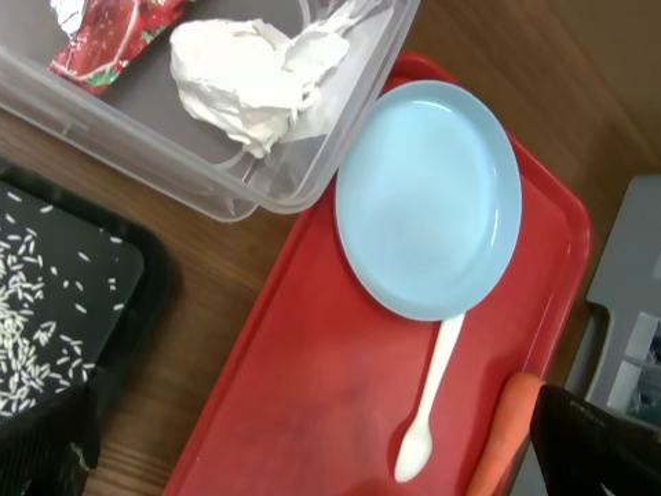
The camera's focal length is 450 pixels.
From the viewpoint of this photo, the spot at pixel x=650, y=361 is 0.418 m away.
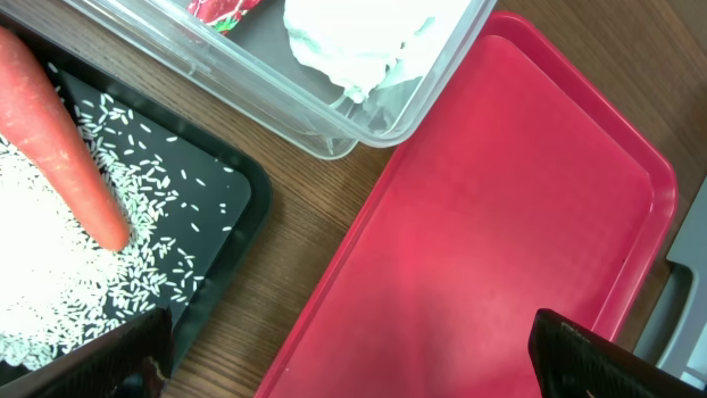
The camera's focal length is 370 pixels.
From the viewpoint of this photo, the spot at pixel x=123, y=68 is 0.226 m away.
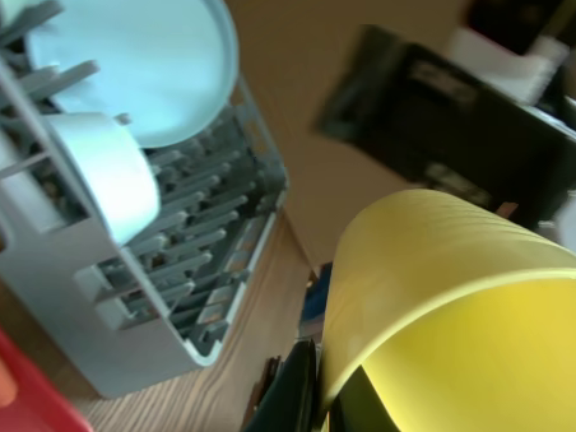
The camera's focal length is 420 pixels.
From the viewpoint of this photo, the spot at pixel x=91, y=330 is 0.351 m away.
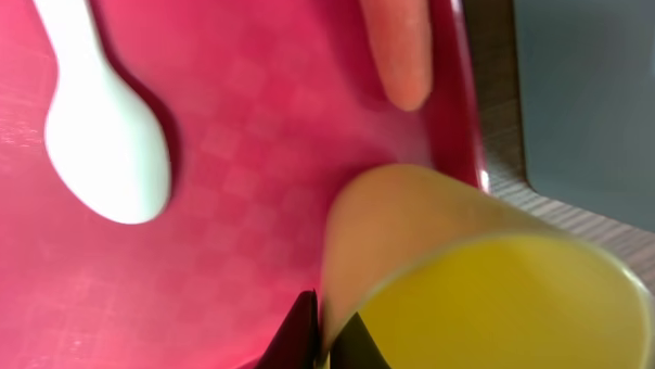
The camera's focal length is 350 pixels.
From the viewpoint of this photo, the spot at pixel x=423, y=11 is 0.118 m away.
